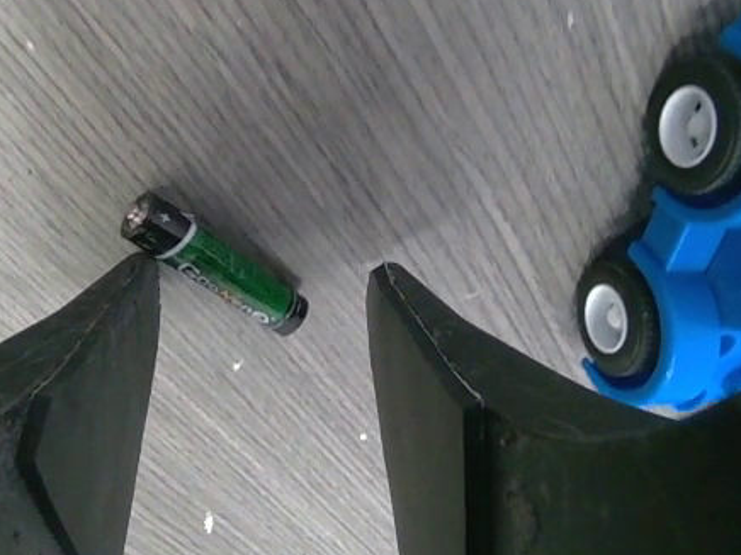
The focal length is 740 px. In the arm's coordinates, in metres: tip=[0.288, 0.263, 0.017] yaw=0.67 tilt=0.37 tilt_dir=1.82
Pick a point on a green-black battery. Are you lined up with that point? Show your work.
Green-black battery: at (164, 231)
Spot straight below the gripper: (260, 263)
Gap right in the image ≈ -0.019 m
Gap up in the image ≈ 0.013 m
Image right, in the arm's axes = (cos(yaw), sin(yaw)) = (cos(0.67), sin(0.67)) = (0.784, 0.621)
Image up, in the arm's axes = (-sin(yaw), cos(yaw)) = (-0.621, 0.784)
Move = gap right × image right + gap up × image up = -0.019 × (0.784, 0.621) + 0.013 × (-0.621, 0.784) = (-0.023, -0.002) m
Goal = tip + move = (0.288, 0.263) + (-0.023, -0.002) = (0.265, 0.261) m
Length of the move = √((-0.023)² + (-0.002)²) = 0.023 m
Lined up (within 0.02 m)? 0.023 ≥ 0.02, so no
